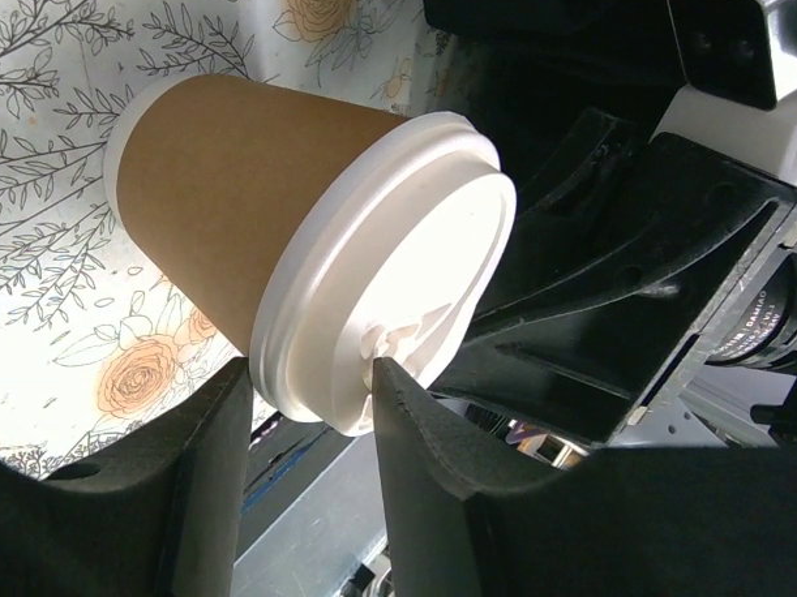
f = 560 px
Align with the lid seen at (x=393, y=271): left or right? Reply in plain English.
To center on the lid seen at (x=393, y=271), the arm must translate right.
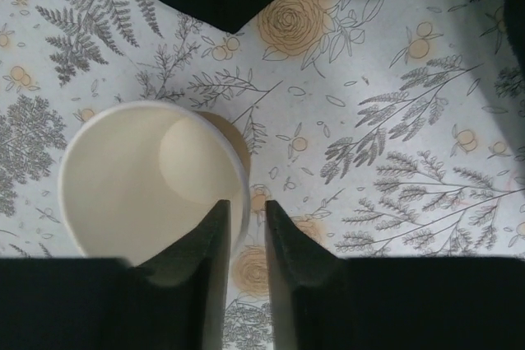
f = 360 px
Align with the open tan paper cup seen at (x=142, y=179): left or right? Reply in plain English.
To center on the open tan paper cup seen at (x=142, y=179), the arm must translate left.
